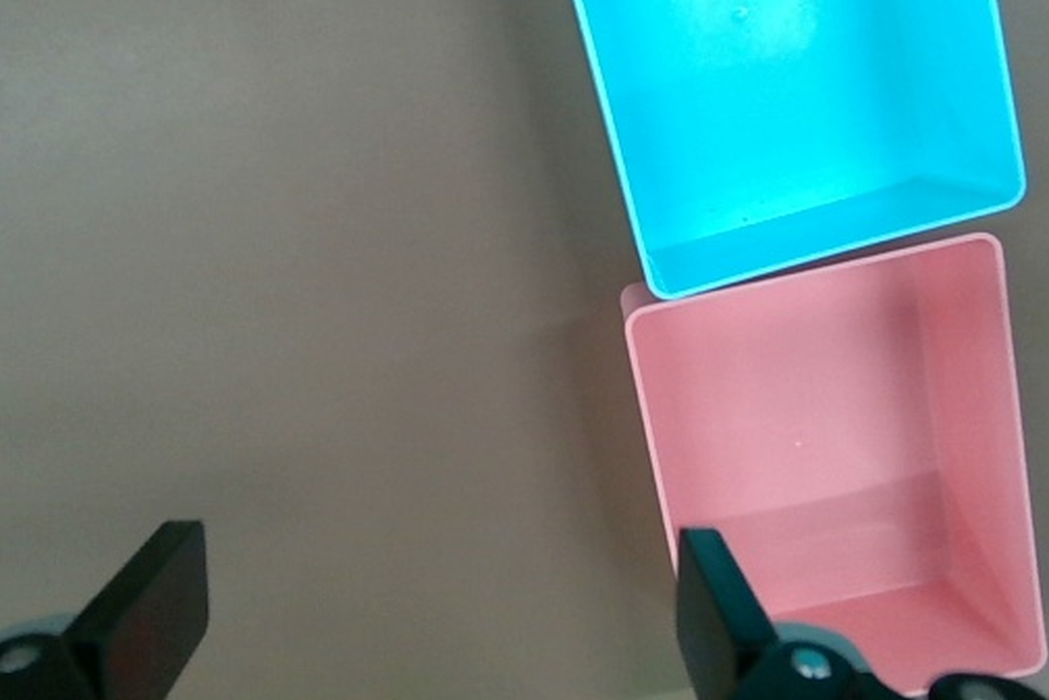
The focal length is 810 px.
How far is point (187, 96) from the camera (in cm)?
58.2
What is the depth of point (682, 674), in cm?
66.2
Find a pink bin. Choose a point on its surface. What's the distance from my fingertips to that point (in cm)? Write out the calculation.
Where the fingertips would meet: pixel (448, 545), depth ~ 16.4 cm
Pink bin: pixel (831, 406), depth ~ 61.8 cm
Ahead = object depth - fingertip depth = 61.8 - 16.4 = 45.4 cm
Right of the fingertips ~ 26.6 cm
Down from the fingertips ~ 5.9 cm
Straight-line distance = sqrt(ahead**2 + right**2 + down**2) = sqrt(45.4**2 + 26.6**2 + 5.9**2) = 52.9 cm
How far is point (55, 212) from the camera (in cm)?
59.8
